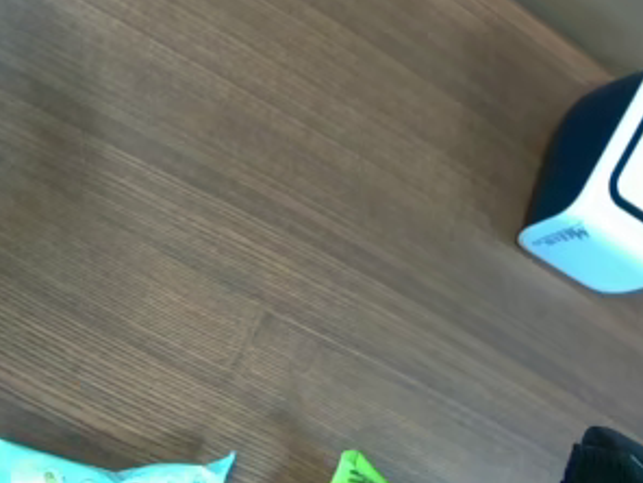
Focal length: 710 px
How far away from the viewer does the spot at pixel (7, 81) sit? 13.7 inches.
Report the depth value at the spot at pixel (81, 51). 14.5 inches.
What's the distance from my viewpoint to the spot at pixel (131, 314)? 14.2 inches.
Give the depth of the spot at pixel (318, 57) relative to the camera. 17.1 inches.
Need depth of the spot at pixel (146, 129) from the camera. 14.9 inches.
If I'm looking through this camera, how far away is the spot at pixel (602, 44)? 20.9 inches.
